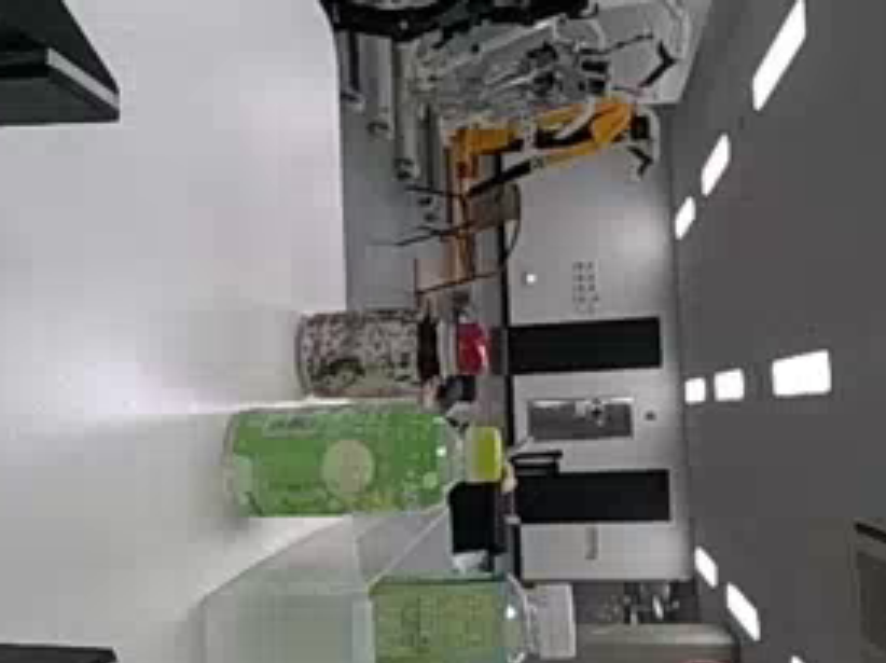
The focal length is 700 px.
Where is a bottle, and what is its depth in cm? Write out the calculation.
Pixel: (324, 460)
Opposite edges: (227, 463), (502, 455)
Apparent size = sqrt((502 - 227)**2 + (463 - 455)**2) = 275 px
Physical size ~ 15.1 cm
Depth = focal length * physical size / apparent size = 700 * 15.1 / 275 = 38.4 cm
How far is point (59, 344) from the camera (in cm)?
26.4
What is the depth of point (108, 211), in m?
0.297
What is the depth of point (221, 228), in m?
0.400
